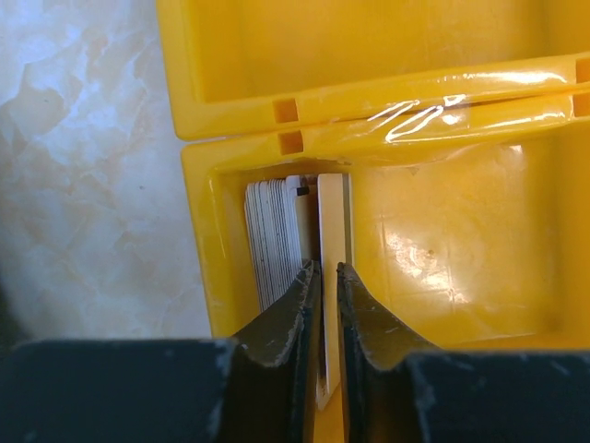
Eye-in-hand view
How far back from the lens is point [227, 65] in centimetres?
Somewhere near 17.5 centimetres.
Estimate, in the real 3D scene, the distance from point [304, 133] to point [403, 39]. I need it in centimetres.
Close to 8.4 centimetres.
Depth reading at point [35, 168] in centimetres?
Around 21.5 centimetres.
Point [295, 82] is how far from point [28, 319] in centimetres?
Somewhere around 19.1 centimetres.
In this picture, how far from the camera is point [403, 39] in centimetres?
Close to 18.4 centimetres.
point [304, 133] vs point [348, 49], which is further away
Point [348, 49] is deeper.
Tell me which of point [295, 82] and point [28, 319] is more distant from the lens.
Point [28, 319] is further.
